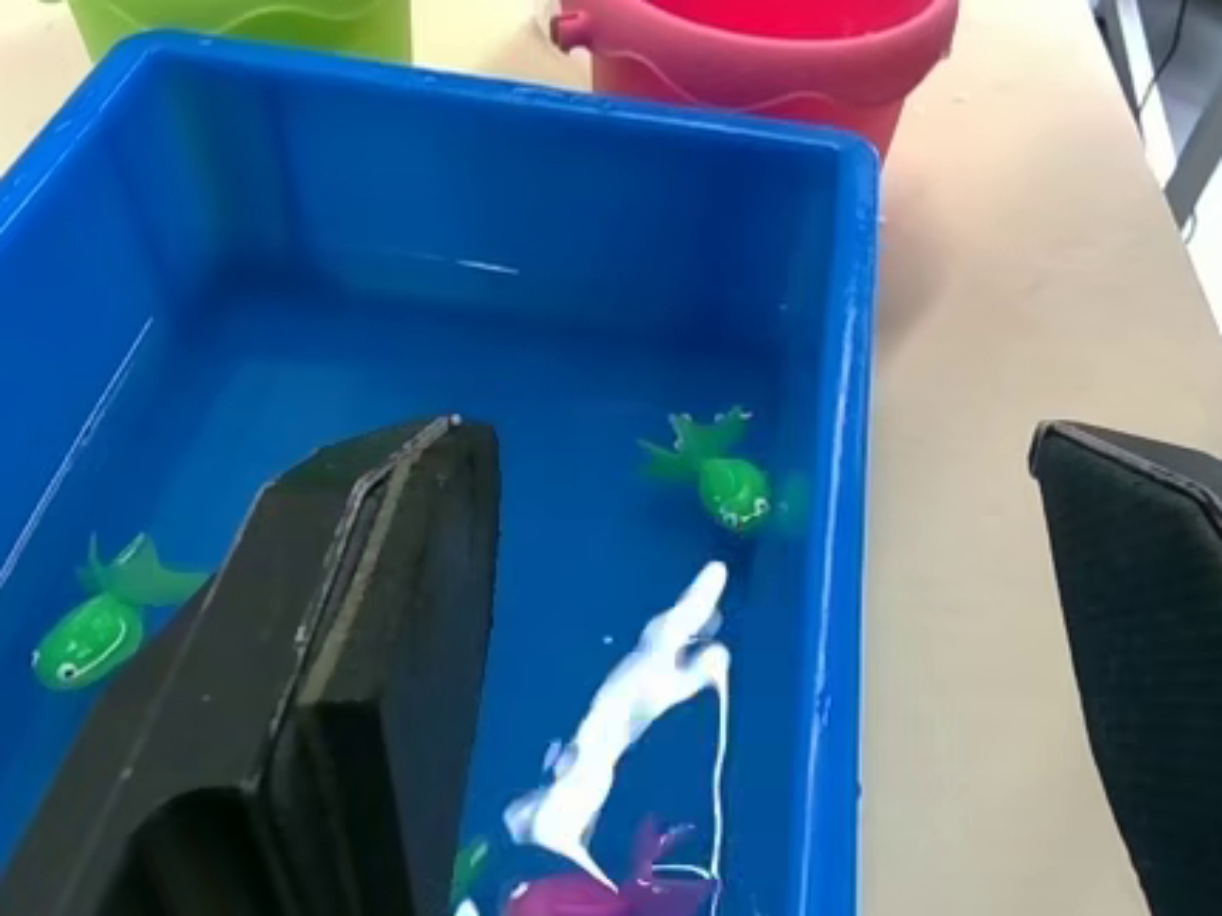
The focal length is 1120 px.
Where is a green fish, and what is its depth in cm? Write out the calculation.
Pixel: (94, 636)
Edges: (38, 675), (154, 554)
Size in the image = √((154 − 38)² + (675 − 554)²) = 168 px
Actual size ≈ 3.4 cm
Distance from the camera = focal length × actual size ÷ size in the image = 1120 × 3.4 ÷ 168 = 22.7 cm
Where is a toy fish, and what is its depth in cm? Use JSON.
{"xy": [732, 486], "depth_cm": 27.1}
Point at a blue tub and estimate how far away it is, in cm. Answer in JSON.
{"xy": [253, 259], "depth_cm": 30.7}
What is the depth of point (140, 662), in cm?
6.0
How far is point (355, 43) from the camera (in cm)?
31.2
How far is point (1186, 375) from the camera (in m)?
0.37
